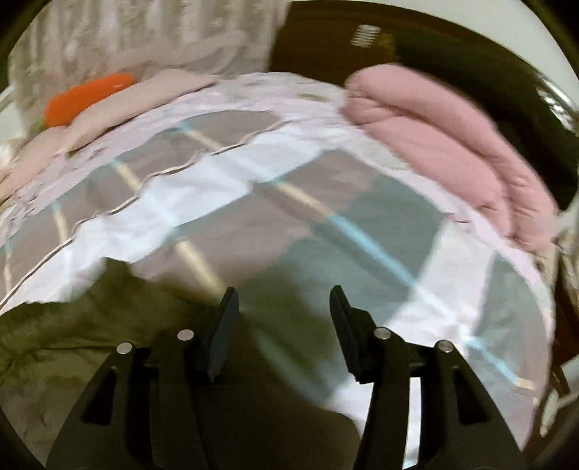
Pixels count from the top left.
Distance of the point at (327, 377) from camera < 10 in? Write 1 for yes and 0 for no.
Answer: 1
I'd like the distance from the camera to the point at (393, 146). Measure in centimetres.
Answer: ~48.0 cm
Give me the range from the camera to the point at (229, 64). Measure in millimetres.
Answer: ~960 mm
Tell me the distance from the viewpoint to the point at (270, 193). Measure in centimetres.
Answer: ~33.9 cm
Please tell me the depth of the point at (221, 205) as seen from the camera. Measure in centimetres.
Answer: ~31.6 cm
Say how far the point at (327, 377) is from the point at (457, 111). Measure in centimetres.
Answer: ~54.5 cm
